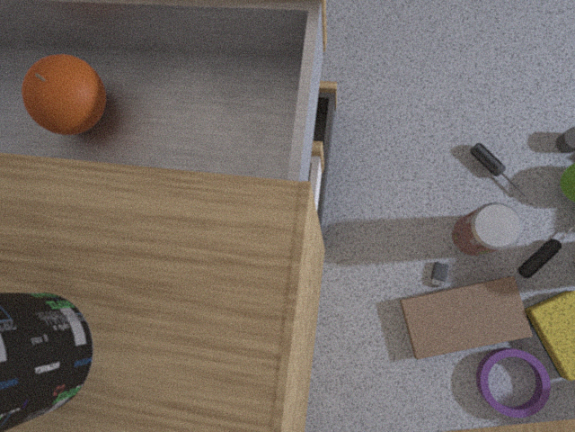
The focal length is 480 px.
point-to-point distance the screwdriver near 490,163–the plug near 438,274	19.5 centimeters
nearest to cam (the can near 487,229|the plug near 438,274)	the can
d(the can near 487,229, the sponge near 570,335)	21.7 centimeters
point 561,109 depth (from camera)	81.5 centimeters
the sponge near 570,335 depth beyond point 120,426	44.3 centimeters
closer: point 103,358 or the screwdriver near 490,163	point 103,358
